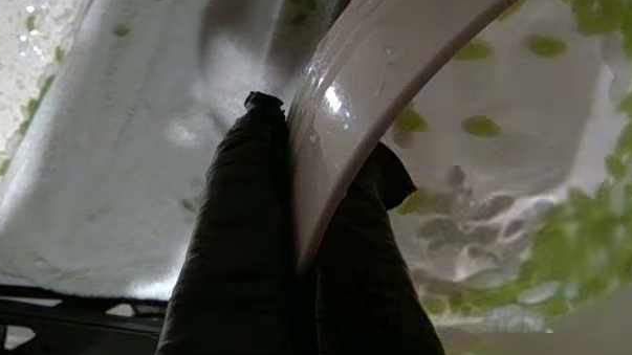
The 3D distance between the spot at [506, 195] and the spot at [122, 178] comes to 253 mm.
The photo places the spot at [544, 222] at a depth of 174 mm.
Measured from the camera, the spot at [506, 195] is 171 mm away.
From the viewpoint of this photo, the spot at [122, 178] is 372 mm away.
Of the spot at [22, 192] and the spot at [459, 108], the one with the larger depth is the spot at [22, 192].
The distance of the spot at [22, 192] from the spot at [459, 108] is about 280 mm.
